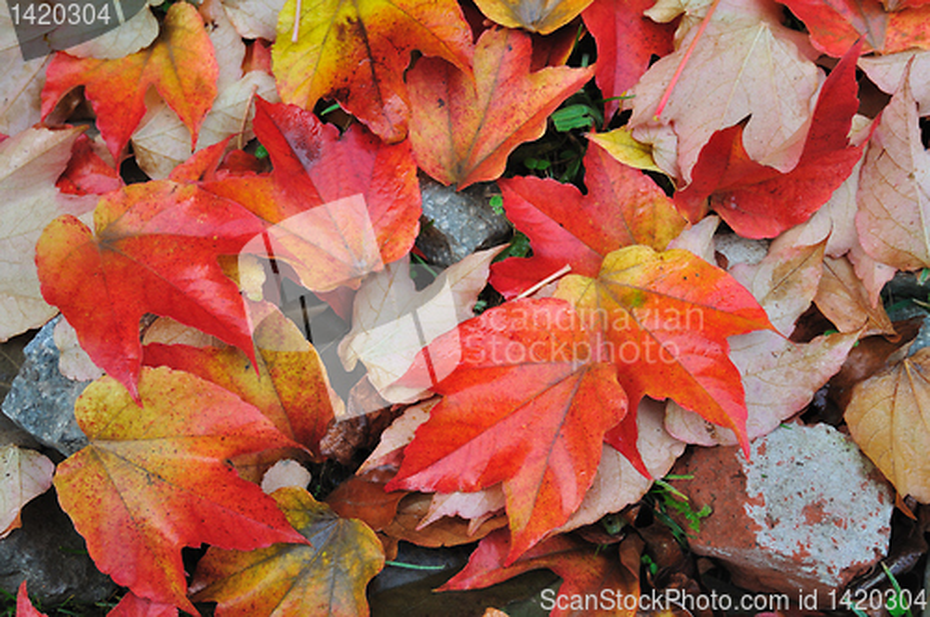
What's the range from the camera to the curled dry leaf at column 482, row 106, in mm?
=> It's about 331 millimetres away.
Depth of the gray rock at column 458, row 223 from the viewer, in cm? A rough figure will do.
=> 35 centimetres.
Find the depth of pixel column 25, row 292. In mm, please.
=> Pixel column 25, row 292 sits about 348 millimetres away.
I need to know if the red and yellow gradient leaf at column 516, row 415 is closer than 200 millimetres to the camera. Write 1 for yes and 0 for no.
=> 0
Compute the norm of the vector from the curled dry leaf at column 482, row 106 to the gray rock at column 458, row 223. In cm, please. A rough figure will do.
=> My estimate is 5 centimetres.
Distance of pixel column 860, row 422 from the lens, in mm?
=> About 323 millimetres.
